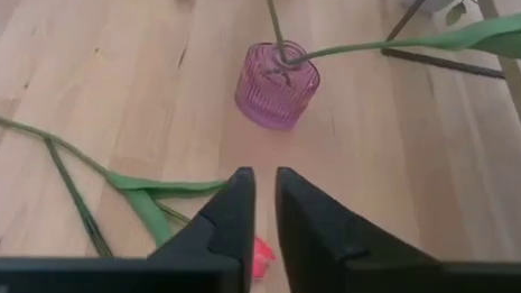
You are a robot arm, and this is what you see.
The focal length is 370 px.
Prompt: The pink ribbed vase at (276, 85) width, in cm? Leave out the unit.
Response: 6.5

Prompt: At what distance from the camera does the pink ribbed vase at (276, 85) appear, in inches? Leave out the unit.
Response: 12.2

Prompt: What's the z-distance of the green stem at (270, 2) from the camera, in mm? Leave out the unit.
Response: 442

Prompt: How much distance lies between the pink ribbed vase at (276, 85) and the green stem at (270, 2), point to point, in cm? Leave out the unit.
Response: 17.5

